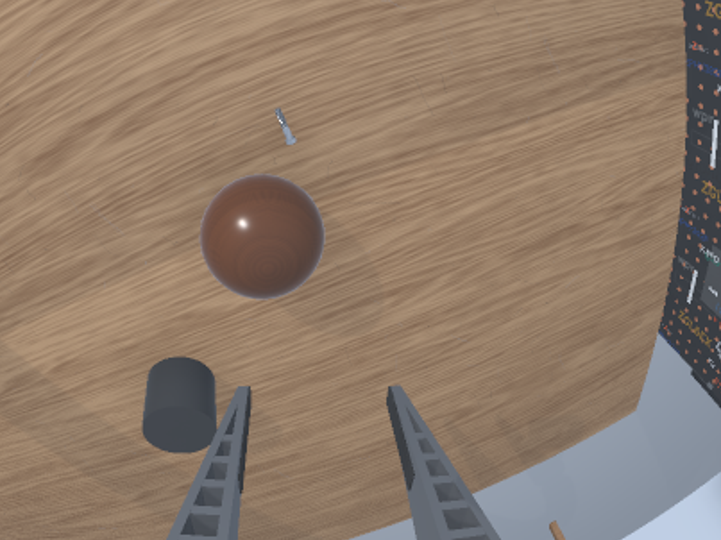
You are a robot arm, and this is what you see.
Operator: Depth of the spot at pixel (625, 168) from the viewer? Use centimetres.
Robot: around 35.0 centimetres
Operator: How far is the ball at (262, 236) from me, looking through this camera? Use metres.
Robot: around 0.225 metres
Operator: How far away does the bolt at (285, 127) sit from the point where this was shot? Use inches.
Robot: around 10.2 inches
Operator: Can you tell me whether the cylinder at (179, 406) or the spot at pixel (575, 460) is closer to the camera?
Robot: the cylinder at (179, 406)
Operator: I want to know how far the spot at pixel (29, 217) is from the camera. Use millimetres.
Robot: around 244 millimetres
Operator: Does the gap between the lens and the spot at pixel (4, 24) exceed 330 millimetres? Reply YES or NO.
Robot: NO
